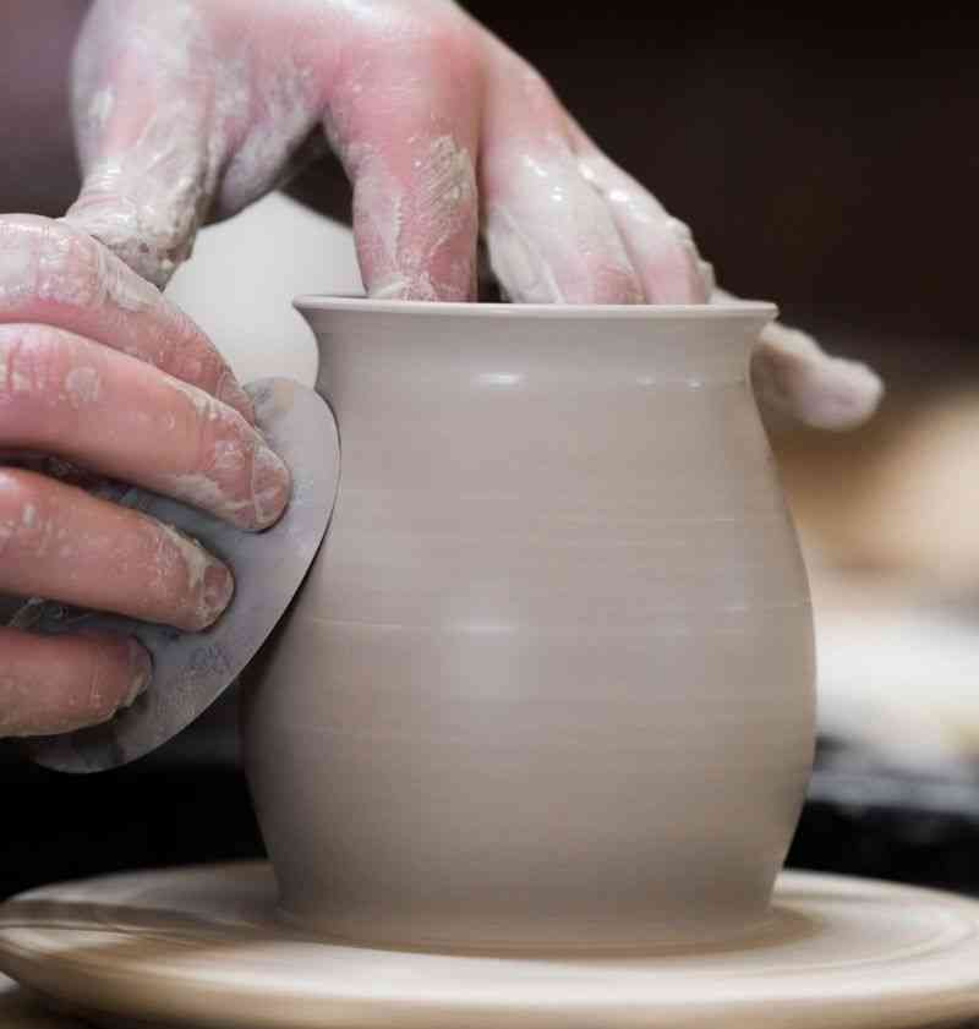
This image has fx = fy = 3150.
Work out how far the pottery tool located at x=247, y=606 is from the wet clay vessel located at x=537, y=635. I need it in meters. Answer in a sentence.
distance from the pottery tool located at x=247, y=606 to the wet clay vessel located at x=537, y=635 is roughly 0.056 m
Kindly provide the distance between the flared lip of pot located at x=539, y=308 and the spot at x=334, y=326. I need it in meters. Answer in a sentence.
The distance of the flared lip of pot located at x=539, y=308 from the spot at x=334, y=326 is about 0.044 m.
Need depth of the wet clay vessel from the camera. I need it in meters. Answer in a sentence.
From the lens, the wet clay vessel is about 0.560 m away.
